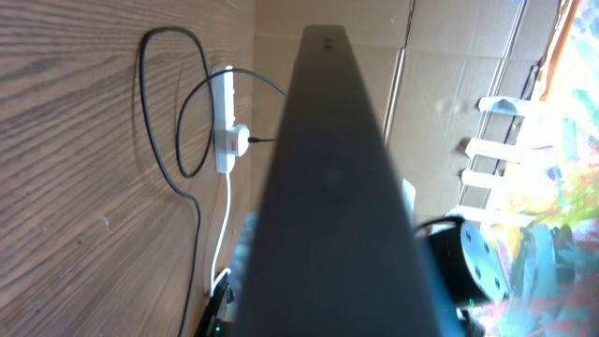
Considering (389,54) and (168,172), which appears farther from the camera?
(389,54)

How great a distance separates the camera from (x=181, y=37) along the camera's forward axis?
1.272 feet

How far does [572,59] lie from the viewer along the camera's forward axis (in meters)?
0.912

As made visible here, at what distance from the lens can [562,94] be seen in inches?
37.35

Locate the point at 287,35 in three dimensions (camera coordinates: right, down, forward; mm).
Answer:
(-37, -397, 898)

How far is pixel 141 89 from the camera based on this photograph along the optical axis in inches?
11.79

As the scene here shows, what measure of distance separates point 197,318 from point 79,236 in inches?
15.47

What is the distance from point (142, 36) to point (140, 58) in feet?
0.077

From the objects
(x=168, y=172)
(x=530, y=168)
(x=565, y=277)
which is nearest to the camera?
(x=168, y=172)

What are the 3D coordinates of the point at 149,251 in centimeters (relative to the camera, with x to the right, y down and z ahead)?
(-17.6, 9.6, 35.3)

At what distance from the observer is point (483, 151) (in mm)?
1017

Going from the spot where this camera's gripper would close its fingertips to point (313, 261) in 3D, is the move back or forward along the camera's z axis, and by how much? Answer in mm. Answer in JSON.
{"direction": "back", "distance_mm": 45}

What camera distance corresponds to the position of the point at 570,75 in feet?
3.048

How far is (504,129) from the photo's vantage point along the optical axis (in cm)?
98.9

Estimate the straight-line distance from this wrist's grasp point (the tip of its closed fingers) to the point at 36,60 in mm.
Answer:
209

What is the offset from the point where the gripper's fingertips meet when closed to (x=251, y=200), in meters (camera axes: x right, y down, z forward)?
(-0.170, 0.076, 0.971)

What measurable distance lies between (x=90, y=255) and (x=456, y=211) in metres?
1.139

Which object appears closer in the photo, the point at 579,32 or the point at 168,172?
the point at 168,172

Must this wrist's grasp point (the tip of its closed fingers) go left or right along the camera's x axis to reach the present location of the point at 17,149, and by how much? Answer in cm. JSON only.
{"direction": "left", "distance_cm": 16.5}

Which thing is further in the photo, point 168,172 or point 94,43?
point 168,172

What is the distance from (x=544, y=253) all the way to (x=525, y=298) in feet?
0.759

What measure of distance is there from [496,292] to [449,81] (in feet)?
2.841

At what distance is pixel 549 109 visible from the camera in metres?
0.966

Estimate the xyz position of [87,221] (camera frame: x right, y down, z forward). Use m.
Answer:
(-0.171, 0.042, 0.242)

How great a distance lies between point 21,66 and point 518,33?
1.123m

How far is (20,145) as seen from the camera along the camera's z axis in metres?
0.178

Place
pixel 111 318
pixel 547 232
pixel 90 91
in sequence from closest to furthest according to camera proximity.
pixel 90 91
pixel 111 318
pixel 547 232
